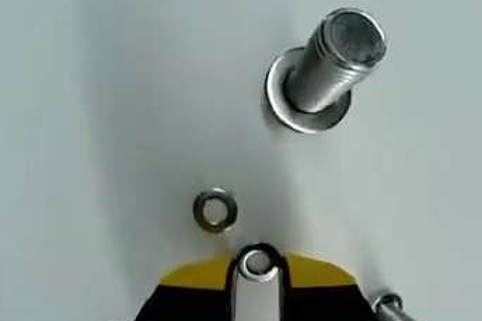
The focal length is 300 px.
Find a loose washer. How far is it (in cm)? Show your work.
Pixel: (216, 209)
Edges: (192, 210), (237, 210)
Apparent size = 237 - 192 = 45 px
Actual size ≈ 2.0 cm
Distance from the camera = focal length * actual size / apparent size = 300 * 2.0 / 45 = 13.3 cm
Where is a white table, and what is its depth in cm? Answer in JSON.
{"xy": [86, 0], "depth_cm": 13.7}
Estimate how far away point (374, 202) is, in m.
0.127
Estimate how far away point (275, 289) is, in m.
0.119
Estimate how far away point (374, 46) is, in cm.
6.9
